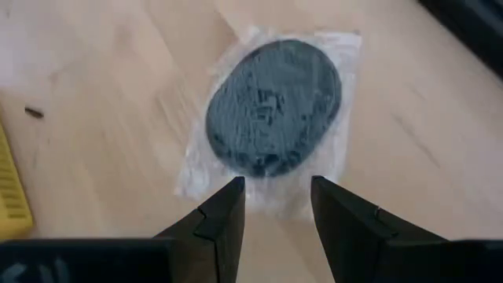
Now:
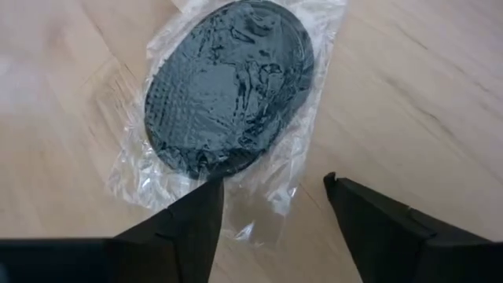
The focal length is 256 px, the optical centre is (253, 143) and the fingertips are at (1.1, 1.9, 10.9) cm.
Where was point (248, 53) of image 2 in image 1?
[294, 80]
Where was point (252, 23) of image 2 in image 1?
[294, 58]
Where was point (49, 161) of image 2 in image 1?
[112, 144]
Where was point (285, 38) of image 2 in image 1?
[320, 72]
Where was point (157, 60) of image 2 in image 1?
[217, 75]
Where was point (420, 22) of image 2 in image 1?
[416, 75]
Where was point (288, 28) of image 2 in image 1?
[322, 64]
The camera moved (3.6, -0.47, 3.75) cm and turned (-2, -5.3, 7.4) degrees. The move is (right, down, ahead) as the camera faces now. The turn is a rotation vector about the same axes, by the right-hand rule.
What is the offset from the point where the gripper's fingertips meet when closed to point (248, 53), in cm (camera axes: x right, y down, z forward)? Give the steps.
In image 1: (294, 80)
Lens distortion: small
Corrected for the turn = (294, 80) rotated by (2, 5.3, -7.4) degrees = (310, 63)
Parallax in x = 310 - 248 = 62 px
Pixels from centre = 310 - 253 = 57 px
Depth = (focal length * move right - pixels from centre * move ahead) / parallax = (256 * 3.6 - 57 * 3.75) / 62 = (921.6 - 213.75) / 62 = 707.85 / 62 = 11.4 cm
Right of the camera = (x - centre x) * depth / focal length = (248 - 253) * 11.4 / 256 = -0.2 cm
Down from the camera = (y - centre y) * depth / focal length = (53 - 143) * 11.4 / 256 = -4.0 cm
From the fingertips = (right, down, depth) - fingertips = (-0.2, -4.0, 11.4) - (1.1, 1.9, 10.9) = (-1.3, -5.9, 0.5) cm
Between the fingers? no
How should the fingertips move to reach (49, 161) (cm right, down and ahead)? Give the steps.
In image 1: (112, 144)
Lens distortion: small
Corrected for the turn = (112, 144) rotated by (2, 5.3, -7.4) degrees = (142, 151)
Parallax in x = 142 - 49 = 93 px
Pixels from centre = 142 - 253 = -111 px
Depth = (focal length * move right - pixels from centre * move ahead) / parallax = (256 * 3.6 - (-111) * 3.75) / 93 = (921.6 - (-416.25)) / 93 = 1337.85 / 93 = 14.4 cm
Right of the camera: about -11.7 cm
Down from the camera: about 1.0 cm
From the fingertips = (right, down, depth) - fingertips = (-11.7, 1.0, 14.4) - (1.1, 1.9, 10.9) = (-12.8, -0.9, 3.5) cm
Between the fingers? no
